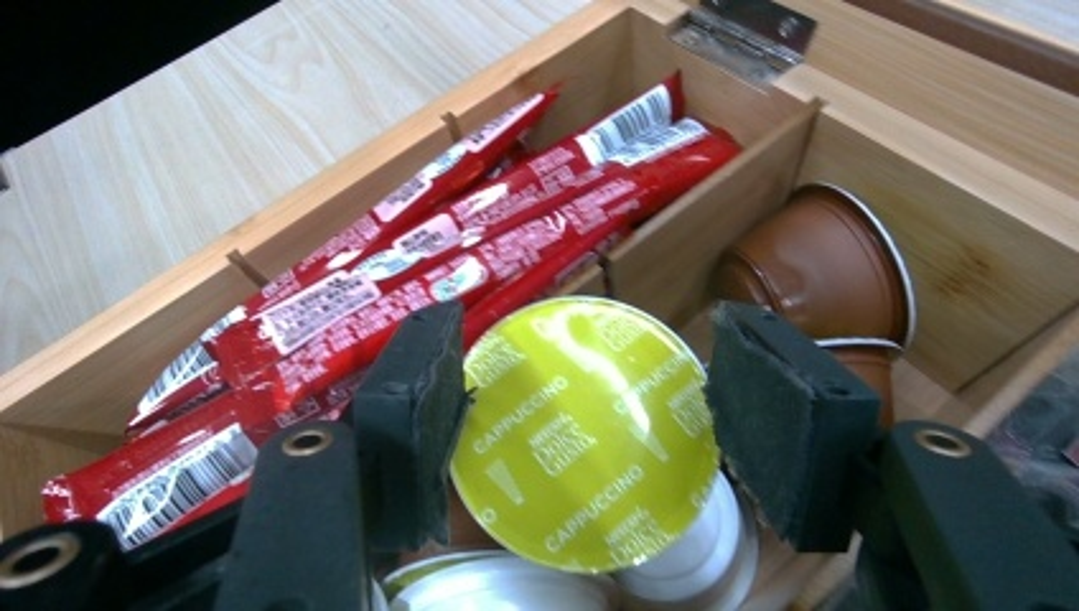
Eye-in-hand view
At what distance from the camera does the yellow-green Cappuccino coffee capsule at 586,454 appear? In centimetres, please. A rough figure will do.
Approx. 8 centimetres.
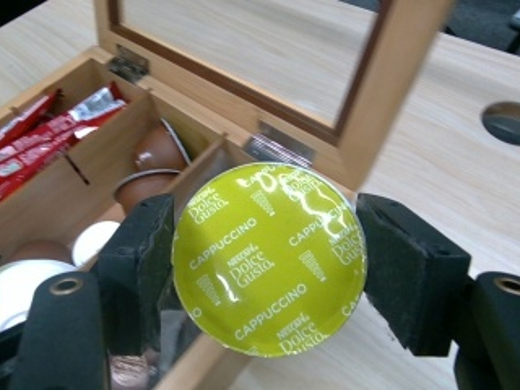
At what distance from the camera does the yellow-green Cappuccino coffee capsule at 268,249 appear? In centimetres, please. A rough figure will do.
Approx. 8 centimetres.
